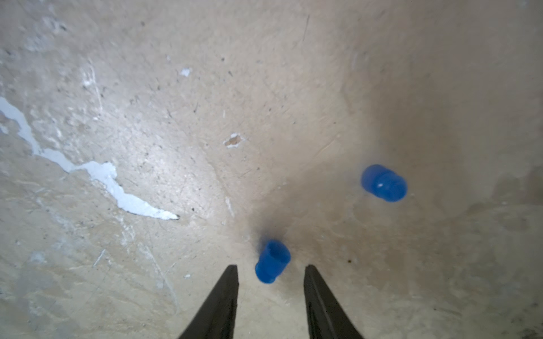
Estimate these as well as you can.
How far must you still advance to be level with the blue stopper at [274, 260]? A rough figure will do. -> 1 centimeter.
